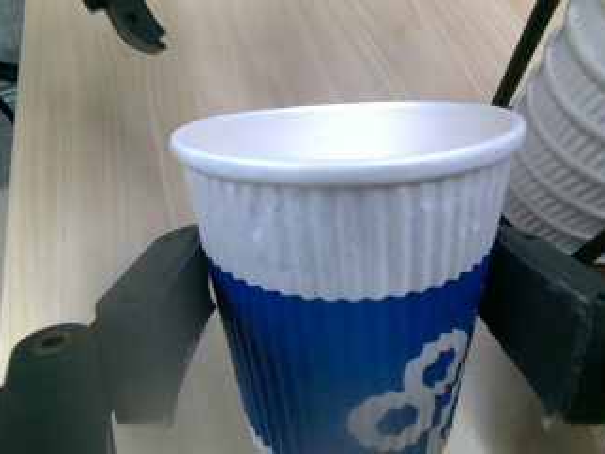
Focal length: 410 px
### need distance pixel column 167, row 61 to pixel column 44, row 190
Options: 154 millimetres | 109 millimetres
109 millimetres

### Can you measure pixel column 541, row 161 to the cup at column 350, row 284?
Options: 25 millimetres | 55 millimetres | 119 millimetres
119 millimetres

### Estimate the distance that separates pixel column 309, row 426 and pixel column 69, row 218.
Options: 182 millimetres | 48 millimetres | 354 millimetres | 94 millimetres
182 millimetres

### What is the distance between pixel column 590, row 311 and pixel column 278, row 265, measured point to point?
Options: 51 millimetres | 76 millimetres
51 millimetres

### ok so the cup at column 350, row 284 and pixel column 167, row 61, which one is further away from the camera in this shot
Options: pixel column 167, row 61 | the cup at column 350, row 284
pixel column 167, row 61

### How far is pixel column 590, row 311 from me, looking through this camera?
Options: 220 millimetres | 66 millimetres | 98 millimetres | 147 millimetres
66 millimetres

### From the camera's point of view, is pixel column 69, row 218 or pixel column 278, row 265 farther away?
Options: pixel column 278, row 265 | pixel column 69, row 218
pixel column 69, row 218

